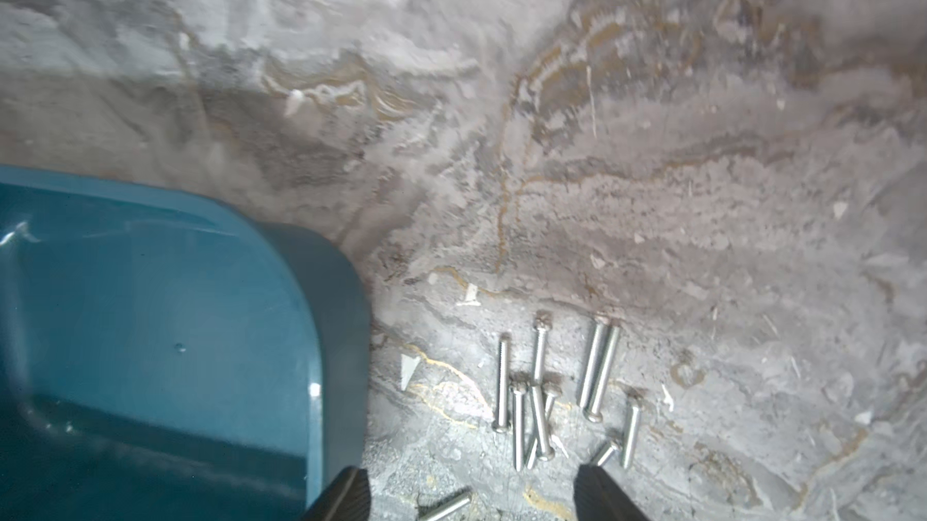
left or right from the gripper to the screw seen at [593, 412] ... right
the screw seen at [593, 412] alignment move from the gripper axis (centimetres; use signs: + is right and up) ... [5, -3]
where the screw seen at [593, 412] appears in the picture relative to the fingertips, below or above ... above
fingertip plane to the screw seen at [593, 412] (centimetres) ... 6
